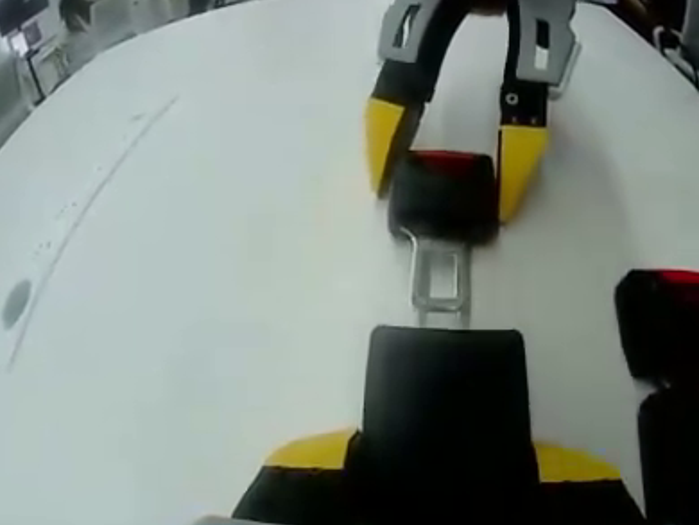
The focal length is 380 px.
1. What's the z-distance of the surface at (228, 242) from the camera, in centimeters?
20 centimeters
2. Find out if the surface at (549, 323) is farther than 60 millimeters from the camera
Yes
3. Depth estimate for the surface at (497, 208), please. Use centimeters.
17 centimeters
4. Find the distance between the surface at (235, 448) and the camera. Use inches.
5 inches
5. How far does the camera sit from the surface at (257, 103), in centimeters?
30 centimeters
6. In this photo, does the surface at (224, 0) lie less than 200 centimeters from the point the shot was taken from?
No
